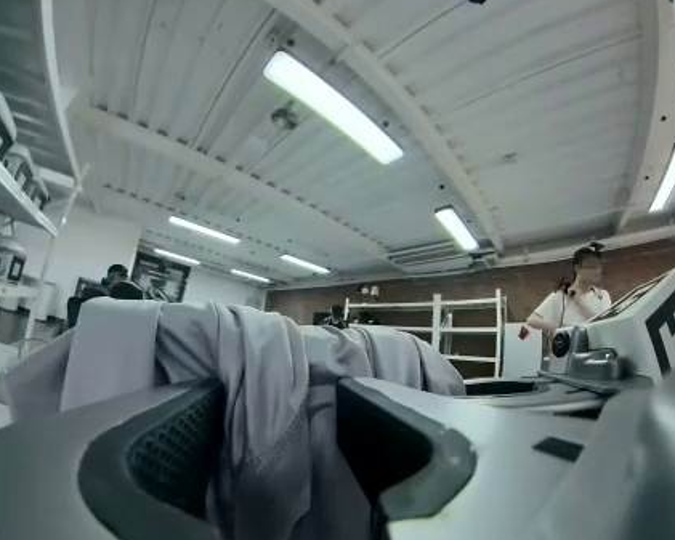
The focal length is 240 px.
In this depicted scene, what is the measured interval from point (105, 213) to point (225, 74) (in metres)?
3.98

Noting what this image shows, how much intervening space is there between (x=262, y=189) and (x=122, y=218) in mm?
3266

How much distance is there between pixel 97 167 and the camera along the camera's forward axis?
87.59 inches

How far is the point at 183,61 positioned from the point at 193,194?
215.3 centimetres

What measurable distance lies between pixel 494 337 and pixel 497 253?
4.309ft

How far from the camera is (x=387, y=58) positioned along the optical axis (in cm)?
135.9

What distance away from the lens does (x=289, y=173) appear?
2674 mm

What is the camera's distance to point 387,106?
5.742 feet

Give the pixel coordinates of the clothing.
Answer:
[274,401]

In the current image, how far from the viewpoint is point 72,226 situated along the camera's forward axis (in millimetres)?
2712

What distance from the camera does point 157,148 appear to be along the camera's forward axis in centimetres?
189.3

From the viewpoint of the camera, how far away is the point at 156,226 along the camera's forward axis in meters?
3.81

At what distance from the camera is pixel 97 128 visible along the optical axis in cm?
146.2

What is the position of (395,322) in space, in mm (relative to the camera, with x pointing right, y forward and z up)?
(1082, 4550, -973)

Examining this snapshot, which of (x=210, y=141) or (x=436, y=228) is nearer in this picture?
(x=210, y=141)

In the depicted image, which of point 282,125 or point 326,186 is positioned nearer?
point 282,125

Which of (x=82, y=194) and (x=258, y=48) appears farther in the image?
(x=82, y=194)

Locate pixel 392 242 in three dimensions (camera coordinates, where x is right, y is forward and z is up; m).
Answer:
(0.977, 4.389, 0.479)
